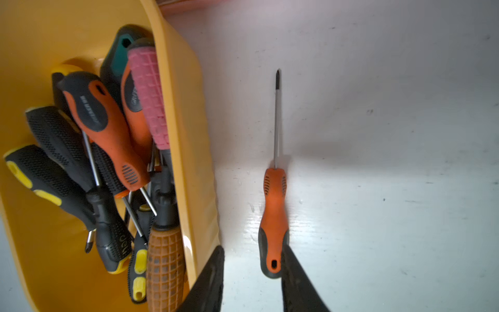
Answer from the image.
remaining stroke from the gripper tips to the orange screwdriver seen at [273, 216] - 0.041 m
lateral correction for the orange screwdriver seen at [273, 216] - Right
